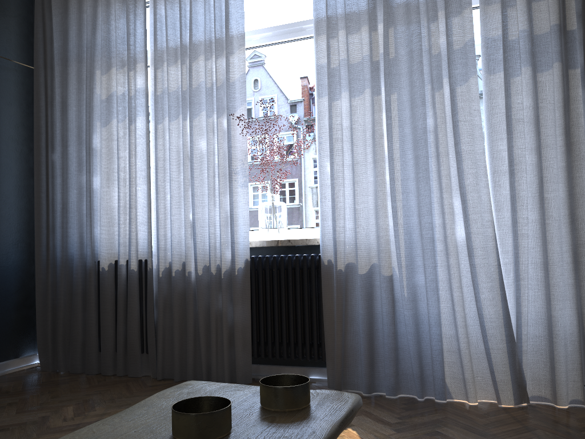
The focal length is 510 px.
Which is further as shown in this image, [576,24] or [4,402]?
[4,402]

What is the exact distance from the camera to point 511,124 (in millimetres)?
2466

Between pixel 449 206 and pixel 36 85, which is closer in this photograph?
pixel 449 206

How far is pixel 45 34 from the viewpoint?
3533 millimetres

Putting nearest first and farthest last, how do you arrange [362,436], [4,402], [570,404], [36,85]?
[362,436]
[570,404]
[4,402]
[36,85]

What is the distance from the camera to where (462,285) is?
2.53m

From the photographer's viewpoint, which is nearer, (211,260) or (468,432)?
(468,432)

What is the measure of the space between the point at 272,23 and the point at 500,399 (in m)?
2.64

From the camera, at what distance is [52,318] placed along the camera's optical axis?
3451 mm

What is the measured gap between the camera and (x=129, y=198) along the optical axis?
323 centimetres

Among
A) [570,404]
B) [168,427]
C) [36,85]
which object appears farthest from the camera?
[36,85]

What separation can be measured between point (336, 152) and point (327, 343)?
41.3 inches

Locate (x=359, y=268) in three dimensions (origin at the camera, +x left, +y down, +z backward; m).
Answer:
(-0.35, 0.22, -2.69)

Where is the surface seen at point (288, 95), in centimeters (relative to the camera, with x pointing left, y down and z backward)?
(3, -87, -333)

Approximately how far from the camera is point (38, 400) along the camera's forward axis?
2.74 metres

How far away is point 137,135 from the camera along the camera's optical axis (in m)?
3.29

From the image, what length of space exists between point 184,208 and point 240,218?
371 millimetres

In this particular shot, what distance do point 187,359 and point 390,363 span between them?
1.21 metres

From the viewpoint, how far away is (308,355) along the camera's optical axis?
284cm

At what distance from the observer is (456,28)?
257 cm

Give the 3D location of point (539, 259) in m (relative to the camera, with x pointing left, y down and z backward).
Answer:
(-1.19, 0.15, -2.45)

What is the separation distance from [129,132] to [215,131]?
0.61m

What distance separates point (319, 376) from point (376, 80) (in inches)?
66.8
